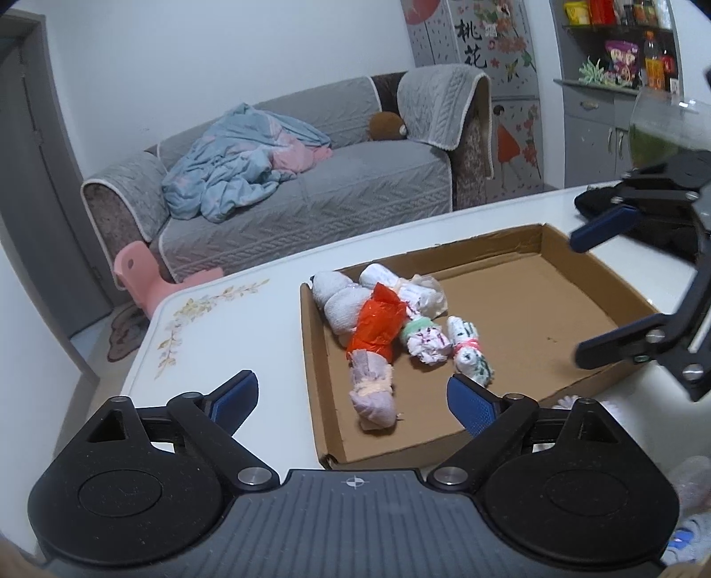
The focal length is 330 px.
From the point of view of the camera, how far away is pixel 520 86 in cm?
126.2

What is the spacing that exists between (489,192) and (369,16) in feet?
3.975

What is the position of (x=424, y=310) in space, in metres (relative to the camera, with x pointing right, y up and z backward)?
(0.071, -0.008, -0.336)

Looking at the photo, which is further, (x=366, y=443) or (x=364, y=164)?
(x=364, y=164)

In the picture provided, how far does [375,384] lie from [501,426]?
0.186 metres

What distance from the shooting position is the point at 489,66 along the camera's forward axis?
3.874 ft

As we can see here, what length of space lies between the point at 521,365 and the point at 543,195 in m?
0.468

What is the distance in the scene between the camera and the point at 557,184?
4.940 ft

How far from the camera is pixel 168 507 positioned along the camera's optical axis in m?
0.046

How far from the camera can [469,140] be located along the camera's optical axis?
46.33 inches

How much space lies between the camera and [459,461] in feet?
0.213

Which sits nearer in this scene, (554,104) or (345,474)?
(345,474)

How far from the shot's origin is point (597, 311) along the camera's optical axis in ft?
0.997

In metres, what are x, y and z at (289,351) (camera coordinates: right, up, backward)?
(-0.075, -0.055, -0.372)

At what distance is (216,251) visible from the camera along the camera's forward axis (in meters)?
1.143

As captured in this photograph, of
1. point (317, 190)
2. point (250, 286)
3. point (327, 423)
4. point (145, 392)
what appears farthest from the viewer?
point (317, 190)

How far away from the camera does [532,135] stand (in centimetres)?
142.6

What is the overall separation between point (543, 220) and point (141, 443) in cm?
59.9

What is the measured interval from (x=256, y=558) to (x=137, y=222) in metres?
1.319

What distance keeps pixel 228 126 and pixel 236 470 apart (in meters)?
1.631

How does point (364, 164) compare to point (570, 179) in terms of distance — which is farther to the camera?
point (570, 179)

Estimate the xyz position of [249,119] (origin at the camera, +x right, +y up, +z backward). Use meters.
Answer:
(-0.500, 0.874, -1.362)

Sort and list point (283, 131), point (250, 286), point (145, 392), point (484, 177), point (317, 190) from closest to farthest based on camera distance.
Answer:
point (145, 392)
point (250, 286)
point (317, 190)
point (484, 177)
point (283, 131)
